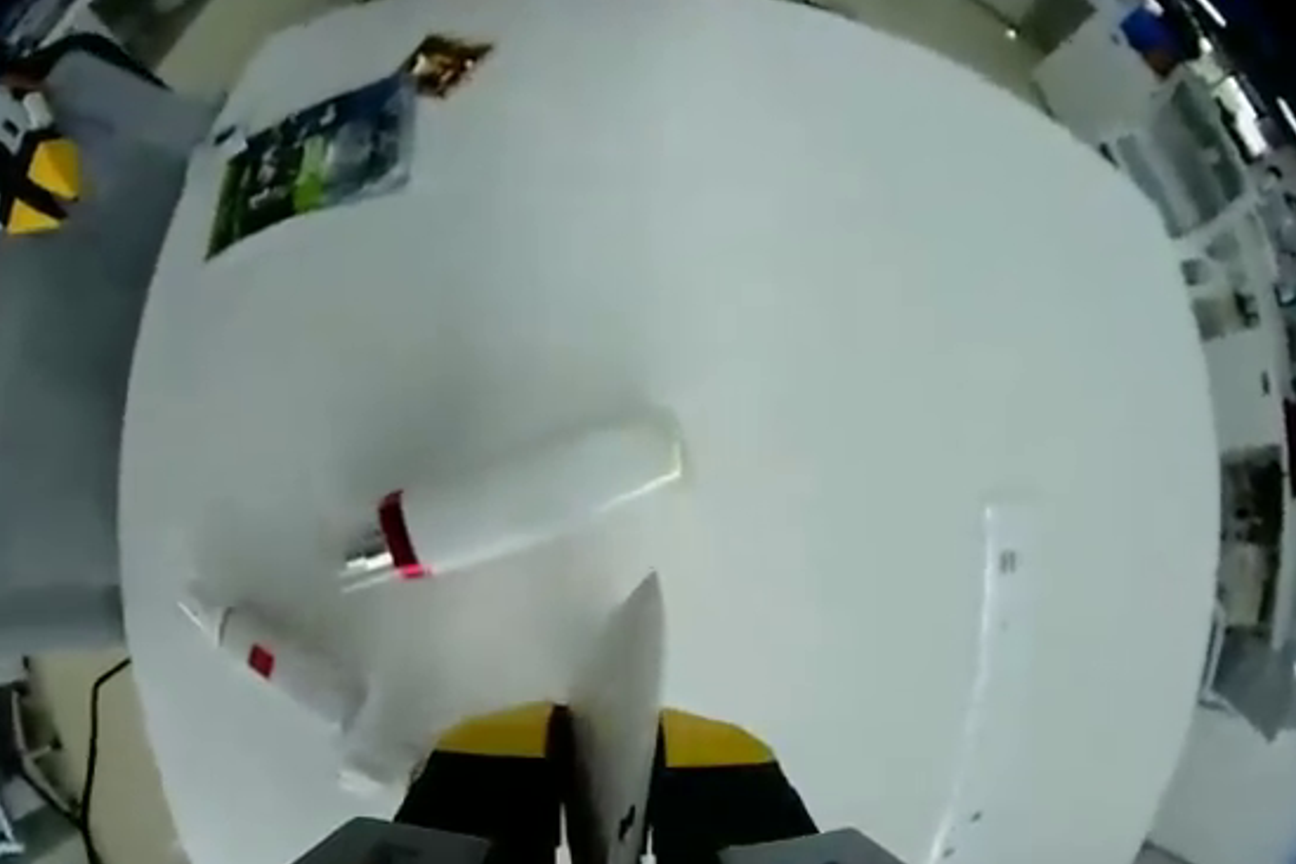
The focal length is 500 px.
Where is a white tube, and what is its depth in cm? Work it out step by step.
Pixel: (440, 527)
Endpoints: (496, 464), (523, 549)
Size in the image = √((523 − 496)² + (549 − 464)²) = 89 px
Physical size ≈ 3.7 cm
Depth = focal length × physical size ÷ size in the image = 500 × 3.7 ÷ 89 = 20.8 cm
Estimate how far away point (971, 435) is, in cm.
24.9
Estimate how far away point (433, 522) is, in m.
0.191
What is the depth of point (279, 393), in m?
0.228
